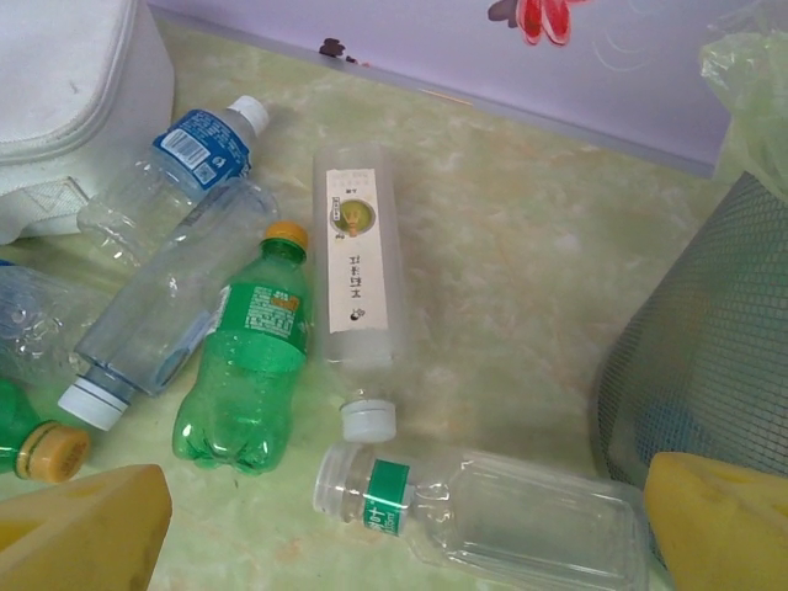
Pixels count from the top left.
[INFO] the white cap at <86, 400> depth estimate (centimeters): 27
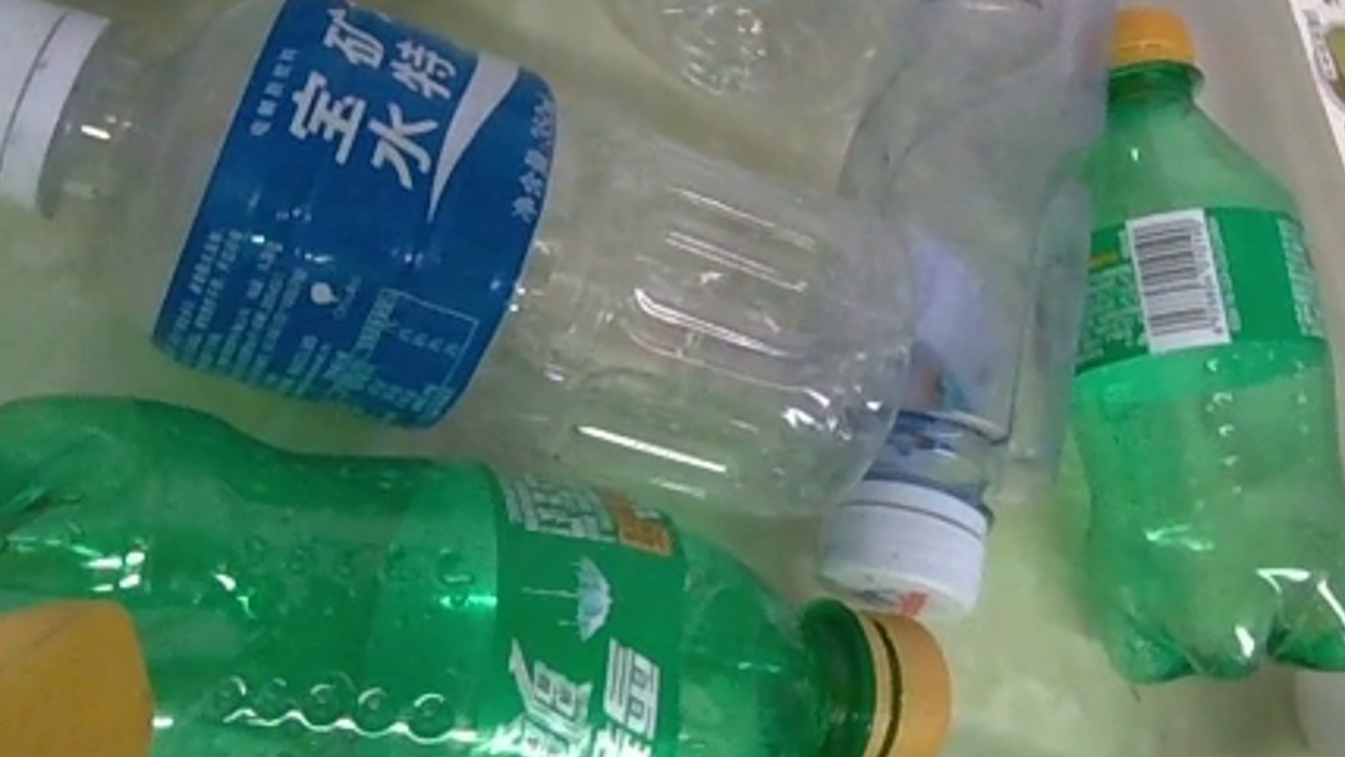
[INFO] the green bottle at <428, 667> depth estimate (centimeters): 16
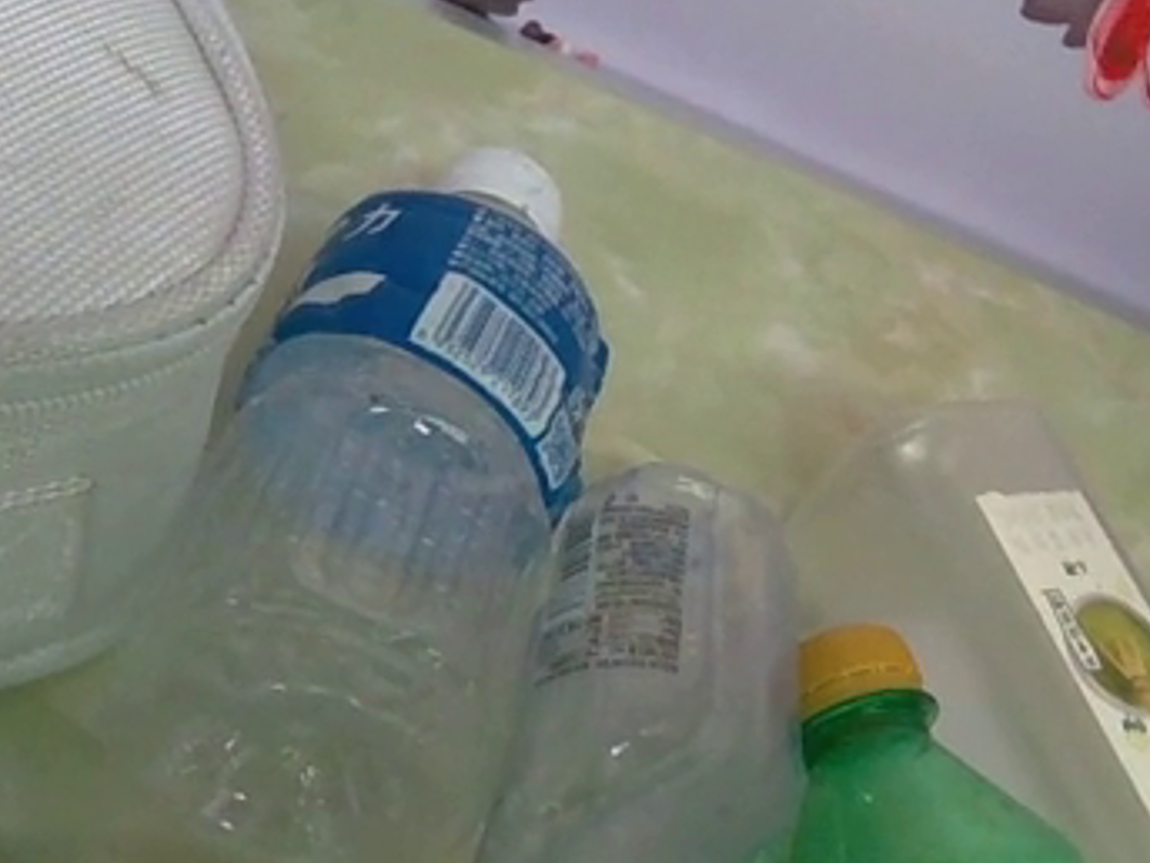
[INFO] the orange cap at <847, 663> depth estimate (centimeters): 26
